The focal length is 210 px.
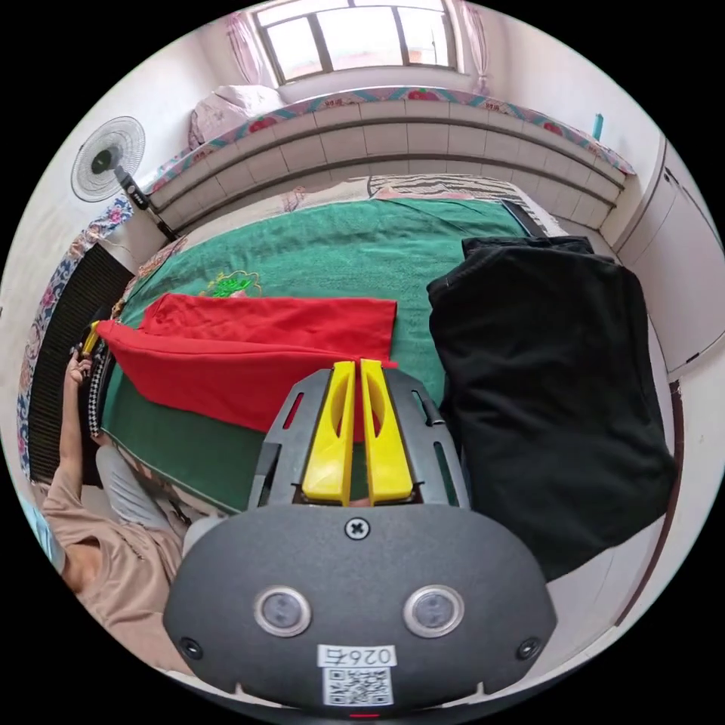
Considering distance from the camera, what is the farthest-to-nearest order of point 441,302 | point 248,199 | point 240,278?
point 248,199
point 240,278
point 441,302

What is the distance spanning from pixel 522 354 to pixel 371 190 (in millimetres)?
971

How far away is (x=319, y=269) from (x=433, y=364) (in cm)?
45.5

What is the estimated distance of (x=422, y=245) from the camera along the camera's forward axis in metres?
0.601

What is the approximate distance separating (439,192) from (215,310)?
104.2cm

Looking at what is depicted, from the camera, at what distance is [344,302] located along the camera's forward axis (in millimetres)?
524

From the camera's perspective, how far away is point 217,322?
2.037 ft

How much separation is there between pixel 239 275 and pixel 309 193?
606 mm

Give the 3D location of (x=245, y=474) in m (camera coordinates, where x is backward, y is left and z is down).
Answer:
(-0.436, 0.292, 0.261)

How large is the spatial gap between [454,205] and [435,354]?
25.97 inches

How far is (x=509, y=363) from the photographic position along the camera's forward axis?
28.6cm

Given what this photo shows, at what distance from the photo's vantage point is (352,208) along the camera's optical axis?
697 millimetres

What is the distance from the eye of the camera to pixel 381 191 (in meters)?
0.764

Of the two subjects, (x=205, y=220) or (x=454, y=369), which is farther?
(x=205, y=220)

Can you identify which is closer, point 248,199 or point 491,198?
point 491,198

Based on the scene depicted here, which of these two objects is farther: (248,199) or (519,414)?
(248,199)

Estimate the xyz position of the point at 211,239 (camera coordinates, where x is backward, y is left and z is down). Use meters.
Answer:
(-0.842, 0.816, -0.691)

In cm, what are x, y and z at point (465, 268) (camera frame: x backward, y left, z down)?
(-32.1, -17.8, -17.4)

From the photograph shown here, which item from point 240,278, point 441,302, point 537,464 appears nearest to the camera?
point 537,464

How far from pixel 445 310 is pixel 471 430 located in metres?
0.210

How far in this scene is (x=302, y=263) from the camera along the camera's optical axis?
0.645 m

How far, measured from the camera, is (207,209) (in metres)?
1.400

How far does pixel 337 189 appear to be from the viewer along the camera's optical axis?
32.74 inches
